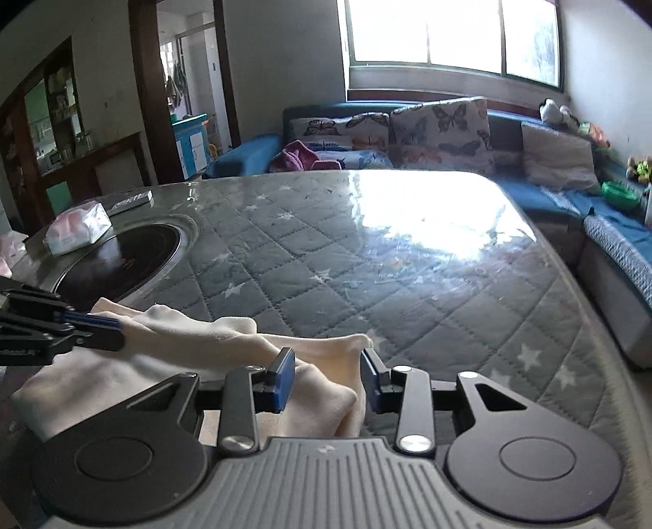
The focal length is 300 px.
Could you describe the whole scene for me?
A black gripper reaches over a table with a shiny, quilted-looking grey cover, where a crumpled cream cloth lies near a dark round panel. Behind it, a blue corner sofa with patterned cushions sits under a wide window. On the left, a doorway and a wooden shelving unit open up the background.

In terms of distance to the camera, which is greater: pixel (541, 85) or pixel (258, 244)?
Pixel (541, 85)

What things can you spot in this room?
There's a table with a quilted star-patterned cover, a cream cloth, a plastic-wrapped packet, a blue sofa with cushions, some plush toys, a window and a black gripper.

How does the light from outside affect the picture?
The window is blown out to white and throws a bright glare onto the far part of the tabletop.

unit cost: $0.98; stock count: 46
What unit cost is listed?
$0.98

